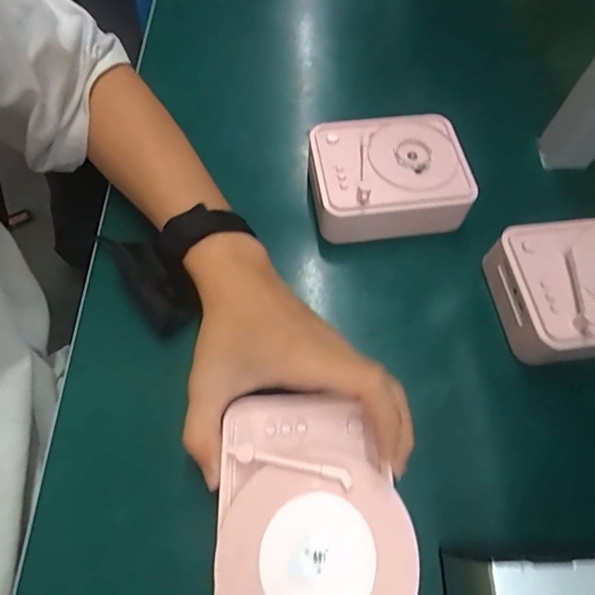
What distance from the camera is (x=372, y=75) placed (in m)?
1.013

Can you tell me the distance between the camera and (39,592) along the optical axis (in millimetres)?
270

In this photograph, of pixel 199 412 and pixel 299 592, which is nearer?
pixel 299 592

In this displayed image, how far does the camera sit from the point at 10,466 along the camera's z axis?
0.312m

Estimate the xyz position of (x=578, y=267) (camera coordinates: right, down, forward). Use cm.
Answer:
(20.6, -2.2, 31.6)

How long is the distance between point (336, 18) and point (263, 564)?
1.037 metres

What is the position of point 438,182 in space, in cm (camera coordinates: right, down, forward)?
(11.4, -9.3, 34.9)

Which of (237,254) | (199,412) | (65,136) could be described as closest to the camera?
(199,412)

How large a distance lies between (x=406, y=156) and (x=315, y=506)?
0.266 m

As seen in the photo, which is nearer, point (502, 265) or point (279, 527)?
point (279, 527)

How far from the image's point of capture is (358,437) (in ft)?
0.880

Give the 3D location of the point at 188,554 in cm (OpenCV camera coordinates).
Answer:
(-6.5, 15.6, 29.2)

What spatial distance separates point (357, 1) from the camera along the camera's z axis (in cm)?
86.3

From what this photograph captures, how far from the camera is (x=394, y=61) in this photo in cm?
94.4

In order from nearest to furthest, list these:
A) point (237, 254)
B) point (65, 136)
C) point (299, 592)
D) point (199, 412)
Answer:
point (299, 592) → point (199, 412) → point (237, 254) → point (65, 136)

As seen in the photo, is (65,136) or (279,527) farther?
(65,136)

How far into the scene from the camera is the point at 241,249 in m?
0.309

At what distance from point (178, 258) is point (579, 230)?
0.301m

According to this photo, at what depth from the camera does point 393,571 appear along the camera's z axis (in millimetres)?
242

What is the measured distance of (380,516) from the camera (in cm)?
25.1

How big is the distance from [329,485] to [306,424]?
1.41 inches

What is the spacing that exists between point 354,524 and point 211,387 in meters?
0.108

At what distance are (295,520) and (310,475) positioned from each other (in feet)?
0.078
